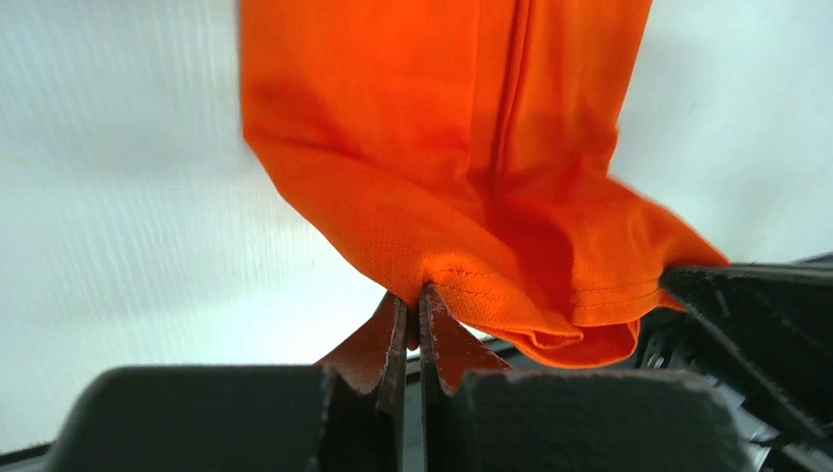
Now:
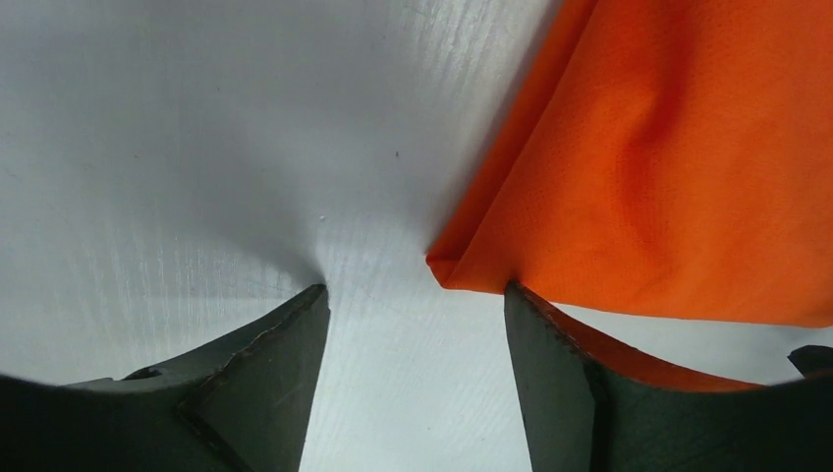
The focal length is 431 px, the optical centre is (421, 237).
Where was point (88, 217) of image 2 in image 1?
out of view
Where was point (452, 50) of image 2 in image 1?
out of view
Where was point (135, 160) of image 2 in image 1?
out of view
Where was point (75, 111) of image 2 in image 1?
out of view
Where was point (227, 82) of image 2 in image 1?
out of view
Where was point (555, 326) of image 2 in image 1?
on the gripper
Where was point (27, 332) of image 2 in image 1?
out of view
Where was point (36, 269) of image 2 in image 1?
out of view
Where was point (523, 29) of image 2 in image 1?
out of view
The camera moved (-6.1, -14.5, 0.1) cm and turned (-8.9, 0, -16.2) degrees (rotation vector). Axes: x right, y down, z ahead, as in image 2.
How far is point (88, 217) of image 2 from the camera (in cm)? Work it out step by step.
Same point in image 1: out of view, so can't triangulate
Depth ≈ 12.3 cm
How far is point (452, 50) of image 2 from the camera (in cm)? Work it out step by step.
Same point in image 1: out of view, so can't triangulate
Depth ≈ 12.2 cm
